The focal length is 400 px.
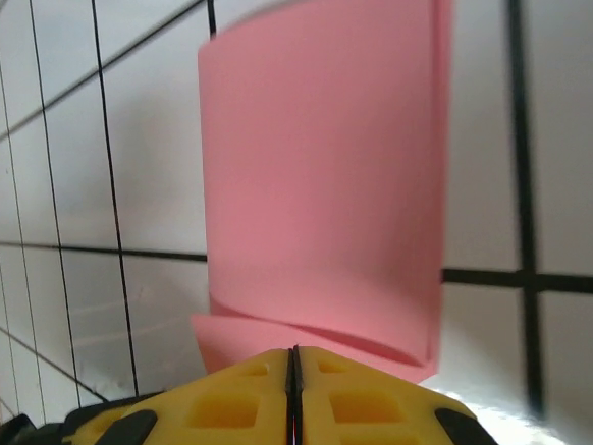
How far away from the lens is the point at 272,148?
0.135m

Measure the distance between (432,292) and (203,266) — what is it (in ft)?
0.325

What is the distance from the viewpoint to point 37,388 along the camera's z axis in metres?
0.373

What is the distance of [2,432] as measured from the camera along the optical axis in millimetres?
164

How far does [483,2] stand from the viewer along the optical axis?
8.8 cm

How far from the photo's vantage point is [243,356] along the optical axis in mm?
157

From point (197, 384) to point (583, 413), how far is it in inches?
3.10

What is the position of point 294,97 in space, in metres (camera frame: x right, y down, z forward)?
(-0.001, -0.039, 0.126)

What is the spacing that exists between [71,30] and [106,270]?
14.5cm

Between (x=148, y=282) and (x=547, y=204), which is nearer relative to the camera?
(x=547, y=204)

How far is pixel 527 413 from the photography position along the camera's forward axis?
91mm

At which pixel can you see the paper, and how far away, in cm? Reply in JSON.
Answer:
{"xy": [317, 196], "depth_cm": 12.4}

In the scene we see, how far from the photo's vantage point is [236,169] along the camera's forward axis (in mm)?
148

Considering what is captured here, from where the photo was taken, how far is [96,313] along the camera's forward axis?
0.255 m

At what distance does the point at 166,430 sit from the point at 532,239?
80 mm

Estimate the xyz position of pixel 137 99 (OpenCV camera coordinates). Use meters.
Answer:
(-0.077, -0.059, 0.191)

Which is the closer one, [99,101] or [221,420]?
[221,420]
